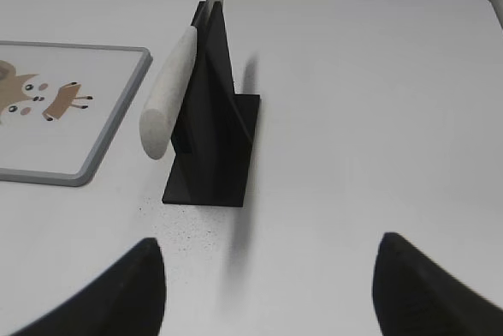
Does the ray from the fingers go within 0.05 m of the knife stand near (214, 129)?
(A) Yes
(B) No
B
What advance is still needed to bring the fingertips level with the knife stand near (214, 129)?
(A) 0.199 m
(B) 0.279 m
B
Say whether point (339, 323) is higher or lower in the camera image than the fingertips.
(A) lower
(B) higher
A
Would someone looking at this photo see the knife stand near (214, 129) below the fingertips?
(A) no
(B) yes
A
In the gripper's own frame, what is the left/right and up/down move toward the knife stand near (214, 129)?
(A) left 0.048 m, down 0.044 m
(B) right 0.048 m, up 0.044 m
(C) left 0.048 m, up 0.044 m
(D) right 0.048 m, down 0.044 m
A
